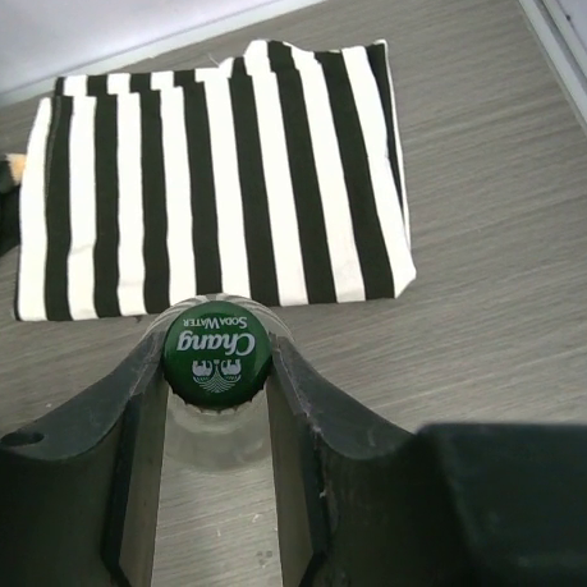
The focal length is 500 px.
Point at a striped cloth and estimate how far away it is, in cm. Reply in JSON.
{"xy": [244, 177], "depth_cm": 37.4}
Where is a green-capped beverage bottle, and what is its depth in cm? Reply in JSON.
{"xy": [219, 343], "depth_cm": 12.5}
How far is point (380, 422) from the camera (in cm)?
8.3
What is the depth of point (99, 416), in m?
0.086
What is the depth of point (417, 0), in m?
0.398
